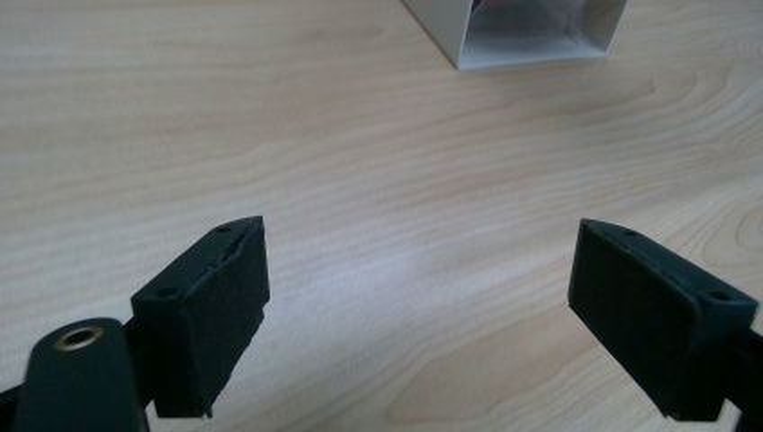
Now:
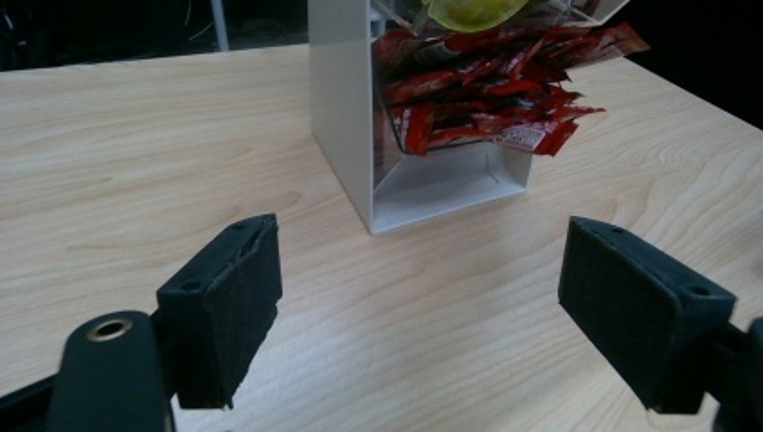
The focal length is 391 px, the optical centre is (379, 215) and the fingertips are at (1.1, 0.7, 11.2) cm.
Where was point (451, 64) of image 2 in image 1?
out of view
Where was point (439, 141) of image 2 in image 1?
out of view
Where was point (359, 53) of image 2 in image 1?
out of view
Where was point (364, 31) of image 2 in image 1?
out of view
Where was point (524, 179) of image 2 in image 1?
[605, 45]
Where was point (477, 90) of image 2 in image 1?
out of view
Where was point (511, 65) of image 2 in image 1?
out of view
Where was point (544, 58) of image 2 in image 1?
out of view
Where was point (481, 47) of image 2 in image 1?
out of view
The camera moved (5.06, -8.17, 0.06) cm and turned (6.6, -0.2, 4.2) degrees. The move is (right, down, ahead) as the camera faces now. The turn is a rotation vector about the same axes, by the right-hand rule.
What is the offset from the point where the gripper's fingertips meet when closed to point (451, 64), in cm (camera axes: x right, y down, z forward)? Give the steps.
Same point in image 1: out of view, so can't triangulate
Depth by eye ≈ 20.0 cm
Right of the camera = (x - centre x) × depth / focal length = (451 - 379) × 20.0 / 391 = 3.7 cm
Down from the camera = (y - centre y) × depth / focal length = (64 - 215) × 20.0 / 391 = -7.7 cm
Offset = (right, down, depth) - fingertips = (3.7, -7.7, 20.0) - (1.1, 0.7, 11.2) = (2.6, -8.4, 8.8) cm
Between the fingers? no
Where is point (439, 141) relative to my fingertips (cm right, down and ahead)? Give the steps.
Same point in image 1: out of view, so can't triangulate
Depth by eye ≈ 19.2 cm
Right of the camera = (x - centre x) × depth / focal length = (439 - 379) × 19.2 / 391 = 2.9 cm
Down from the camera = (y - centre y) × depth / focal length = (141 - 215) × 19.2 / 391 = -3.6 cm
Offset = (right, down, depth) - fingertips = (2.9, -3.6, 19.2) - (1.1, 0.7, 11.2) = (1.8, -4.3, 8.0) cm
Between the fingers? no
